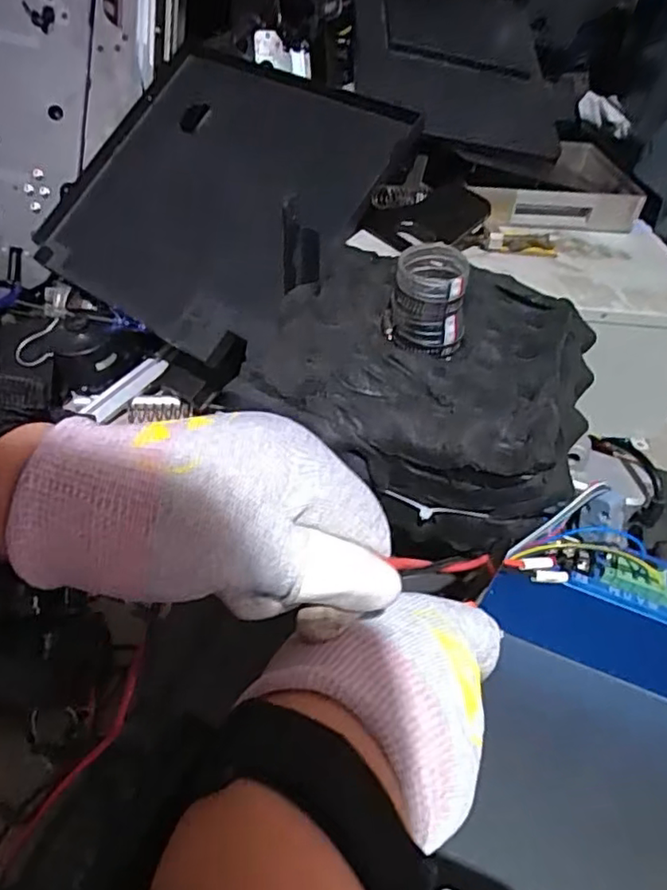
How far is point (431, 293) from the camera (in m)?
0.360
